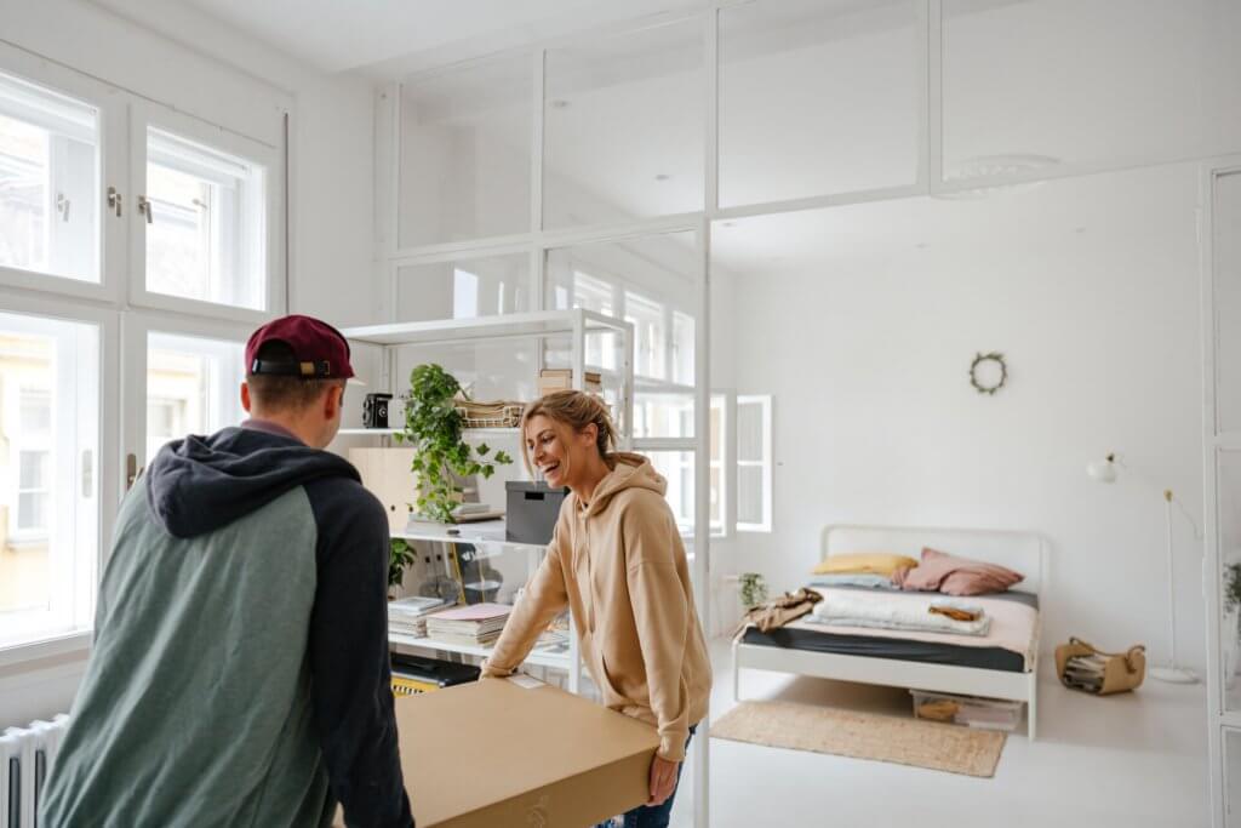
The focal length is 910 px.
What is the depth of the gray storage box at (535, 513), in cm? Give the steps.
Edge pixels: (535, 481), (536, 545)
Real size ≈ 21.3 cm
Apparent size = √((536 - 535)² + (545 - 481)²) = 64 px
Distance from the camera = focal length · real size / apparent size = 910 · 21.3 / 64 = 302.9 cm
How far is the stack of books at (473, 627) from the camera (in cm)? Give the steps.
Edge pixels: (425, 619), (507, 619)
Real size ≈ 29.0 cm
Apparent size = 507 - 425 = 82 px
Distance from the camera = focal length · real size / apparent size = 910 · 29.0 / 82 = 321.8 cm
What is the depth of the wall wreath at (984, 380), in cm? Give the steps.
Edge pixels: (991, 351), (991, 395)
Real size ≈ 32.0 cm
Apparent size = 395 - 351 = 44 px
Distance from the camera = focal length · real size / apparent size = 910 · 32.0 / 44 = 661.8 cm
